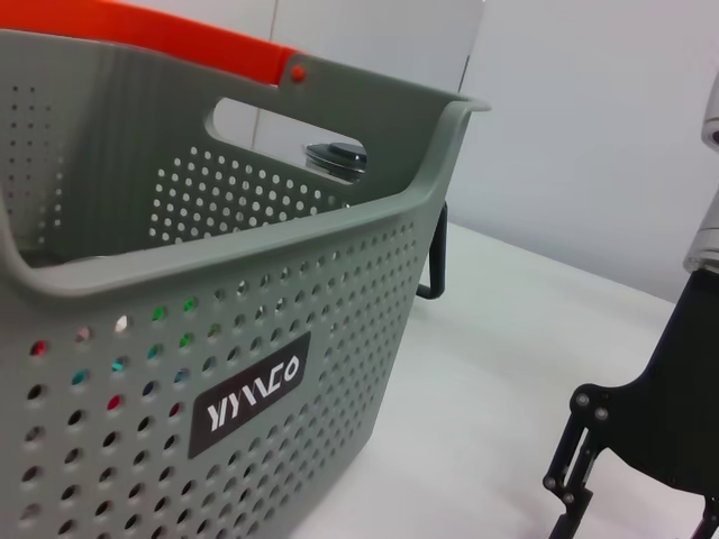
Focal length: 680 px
range offset pixel <610, 432> behind pixel <266, 434>:
5 centimeters
depth offset pixel <240, 389> relative to pixel <119, 275>:
7 centimeters
distance camera to pixel <461, 364>:
51 centimeters
distance pixel <610, 432> to pixel <46, 147>:
34 centimeters
larger camera distance pixel <46, 147> or pixel <166, 489>:
pixel <46, 147>
